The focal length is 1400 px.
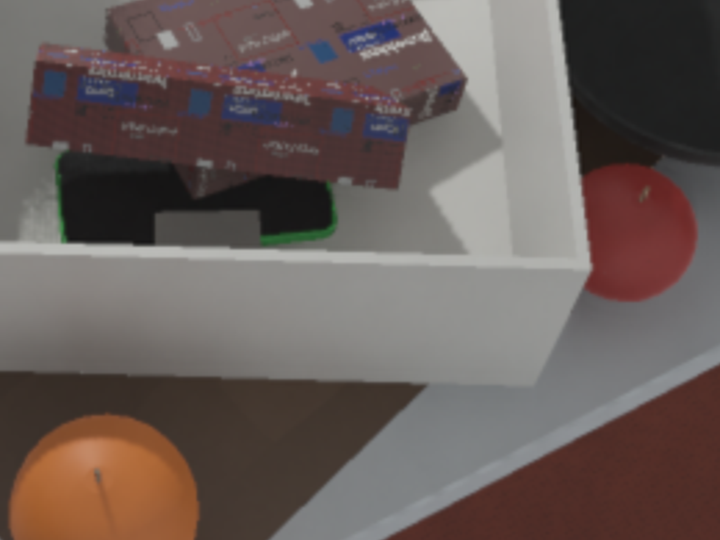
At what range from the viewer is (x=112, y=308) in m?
0.619

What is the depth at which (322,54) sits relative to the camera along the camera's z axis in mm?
735

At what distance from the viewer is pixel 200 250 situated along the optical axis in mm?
581

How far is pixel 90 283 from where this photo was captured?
59.7cm

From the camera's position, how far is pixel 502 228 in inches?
29.04

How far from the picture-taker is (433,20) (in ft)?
2.623

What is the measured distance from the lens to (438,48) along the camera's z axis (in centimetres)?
75.2

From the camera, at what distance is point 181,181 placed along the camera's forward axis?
72.3 centimetres

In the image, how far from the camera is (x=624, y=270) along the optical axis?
68.1 centimetres
